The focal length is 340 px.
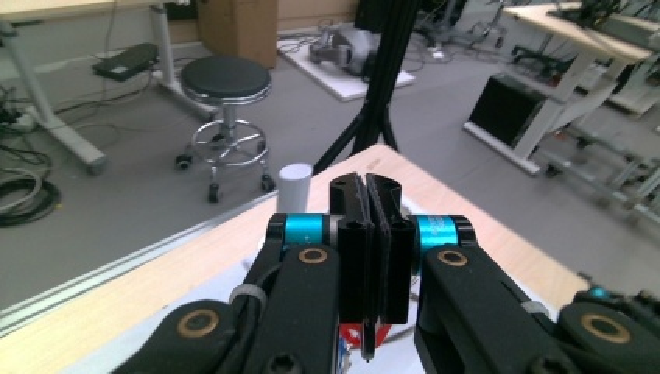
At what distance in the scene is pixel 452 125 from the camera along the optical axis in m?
2.129

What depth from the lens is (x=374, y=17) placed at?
115.60 inches

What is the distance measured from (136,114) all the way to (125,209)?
642 mm

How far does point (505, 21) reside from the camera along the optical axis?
3.880 m

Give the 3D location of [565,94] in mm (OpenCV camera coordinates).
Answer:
(1152, -453, 1639)

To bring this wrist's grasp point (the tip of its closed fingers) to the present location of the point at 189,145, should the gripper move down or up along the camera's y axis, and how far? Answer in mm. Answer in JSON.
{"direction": "up", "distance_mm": 187}

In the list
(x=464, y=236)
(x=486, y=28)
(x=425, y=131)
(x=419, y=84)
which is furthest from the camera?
(x=486, y=28)

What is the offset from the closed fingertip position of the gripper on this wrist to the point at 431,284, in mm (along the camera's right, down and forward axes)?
(11, 13, -44)

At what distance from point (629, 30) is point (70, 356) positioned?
87.53 inches

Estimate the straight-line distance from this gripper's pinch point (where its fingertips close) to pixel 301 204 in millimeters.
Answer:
105

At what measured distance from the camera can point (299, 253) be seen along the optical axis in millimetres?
73

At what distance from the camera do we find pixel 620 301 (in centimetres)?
35.3

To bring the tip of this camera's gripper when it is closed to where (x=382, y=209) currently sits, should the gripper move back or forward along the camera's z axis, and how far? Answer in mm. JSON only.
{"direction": "back", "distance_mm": 23}

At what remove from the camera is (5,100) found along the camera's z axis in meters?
1.512

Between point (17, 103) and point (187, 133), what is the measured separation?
28.88 inches

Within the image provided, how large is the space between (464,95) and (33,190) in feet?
8.274

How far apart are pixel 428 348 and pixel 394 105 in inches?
88.01

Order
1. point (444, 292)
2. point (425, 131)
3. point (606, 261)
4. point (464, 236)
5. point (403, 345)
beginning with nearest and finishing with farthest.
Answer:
1. point (444, 292)
2. point (464, 236)
3. point (403, 345)
4. point (606, 261)
5. point (425, 131)

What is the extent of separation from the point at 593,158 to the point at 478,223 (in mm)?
2112

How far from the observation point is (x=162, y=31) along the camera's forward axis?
165.9cm

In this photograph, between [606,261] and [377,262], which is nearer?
[377,262]

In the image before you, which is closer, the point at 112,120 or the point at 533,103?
the point at 112,120

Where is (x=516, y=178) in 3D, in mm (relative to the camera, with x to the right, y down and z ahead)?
(1009, -46, 1828)

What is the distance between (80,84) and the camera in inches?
69.51

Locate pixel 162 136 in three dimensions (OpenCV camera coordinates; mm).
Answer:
(-788, -237, 1581)

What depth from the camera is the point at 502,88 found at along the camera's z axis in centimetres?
188.1

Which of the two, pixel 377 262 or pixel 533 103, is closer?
pixel 377 262
